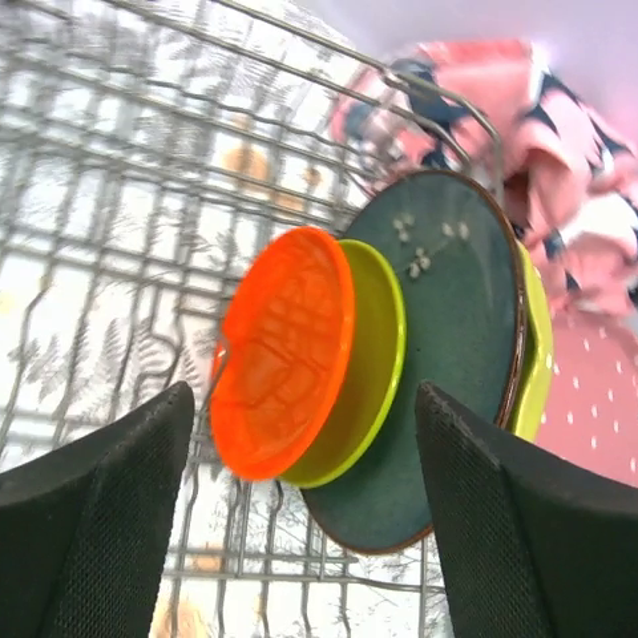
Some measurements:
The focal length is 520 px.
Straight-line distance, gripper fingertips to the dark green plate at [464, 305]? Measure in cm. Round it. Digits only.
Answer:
14
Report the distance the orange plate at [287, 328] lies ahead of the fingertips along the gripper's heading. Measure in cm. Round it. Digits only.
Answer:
13
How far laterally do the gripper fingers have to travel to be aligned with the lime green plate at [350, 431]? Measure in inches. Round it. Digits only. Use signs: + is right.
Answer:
1
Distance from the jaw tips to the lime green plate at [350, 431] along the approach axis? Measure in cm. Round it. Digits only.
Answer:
5
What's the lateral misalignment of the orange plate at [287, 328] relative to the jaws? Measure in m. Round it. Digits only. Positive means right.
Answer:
-0.01
